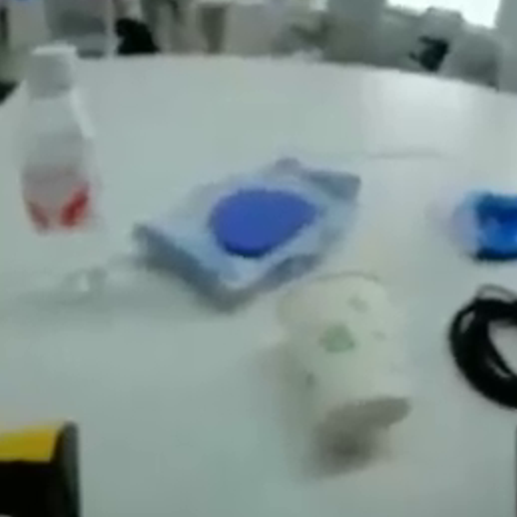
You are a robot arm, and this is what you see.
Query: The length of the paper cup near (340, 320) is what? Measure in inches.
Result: 3.7 inches
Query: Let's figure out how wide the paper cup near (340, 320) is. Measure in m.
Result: 0.058 meters
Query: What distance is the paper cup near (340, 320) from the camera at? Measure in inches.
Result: 9.0 inches
